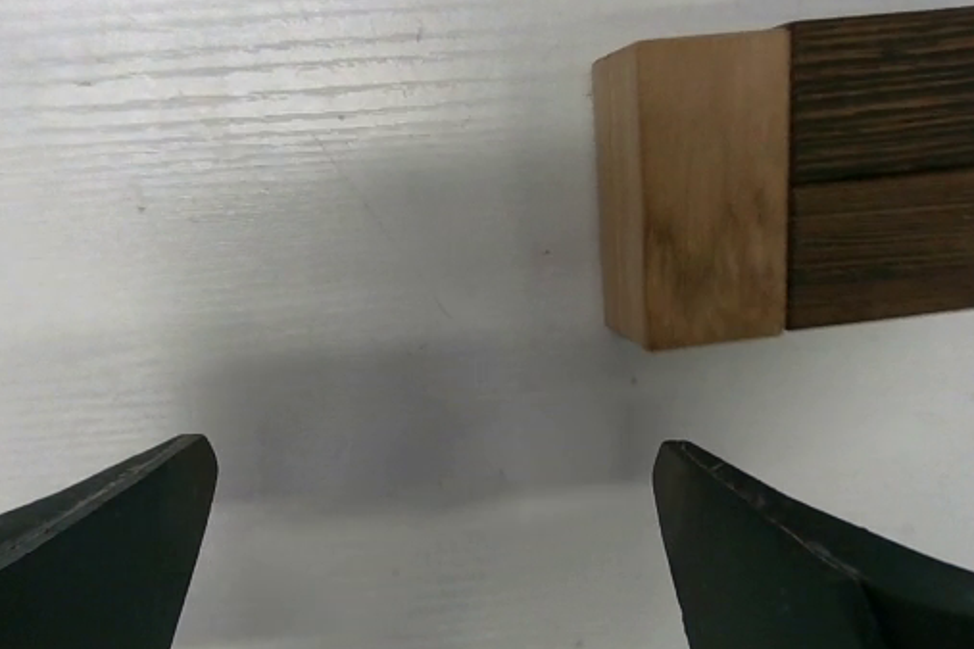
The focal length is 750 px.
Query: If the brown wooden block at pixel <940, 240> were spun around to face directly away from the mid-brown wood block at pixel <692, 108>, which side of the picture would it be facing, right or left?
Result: right
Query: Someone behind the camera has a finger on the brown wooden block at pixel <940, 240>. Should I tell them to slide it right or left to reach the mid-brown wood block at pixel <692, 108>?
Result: left
